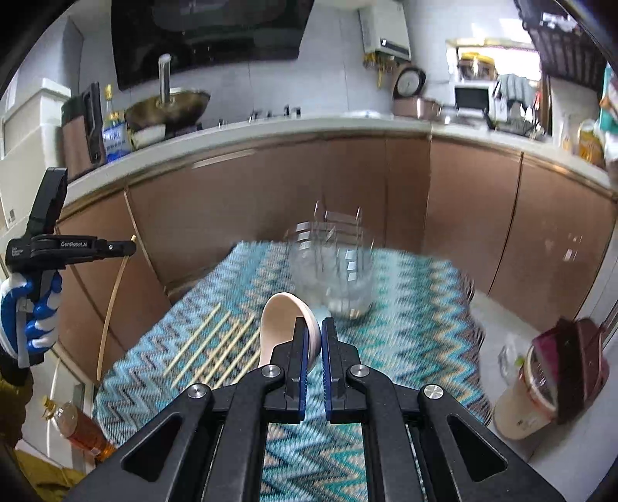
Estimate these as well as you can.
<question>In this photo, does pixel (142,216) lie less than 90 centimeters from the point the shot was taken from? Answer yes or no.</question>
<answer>Yes.</answer>
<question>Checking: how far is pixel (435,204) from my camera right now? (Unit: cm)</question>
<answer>102.3 centimeters.</answer>
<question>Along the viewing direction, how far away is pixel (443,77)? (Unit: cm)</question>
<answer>104.1 centimeters.</answer>
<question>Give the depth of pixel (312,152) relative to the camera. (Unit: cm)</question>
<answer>66.6 centimeters.</answer>
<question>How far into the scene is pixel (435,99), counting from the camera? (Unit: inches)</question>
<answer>46.5 inches.</answer>
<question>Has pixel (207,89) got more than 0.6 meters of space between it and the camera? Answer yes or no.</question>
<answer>Yes.</answer>
